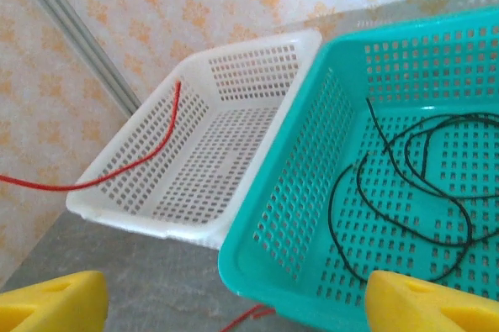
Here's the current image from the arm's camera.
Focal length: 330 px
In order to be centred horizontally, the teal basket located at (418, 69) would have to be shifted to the left.
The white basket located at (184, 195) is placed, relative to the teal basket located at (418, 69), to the left in this shot.
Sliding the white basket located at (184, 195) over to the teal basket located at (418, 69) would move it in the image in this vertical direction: up.
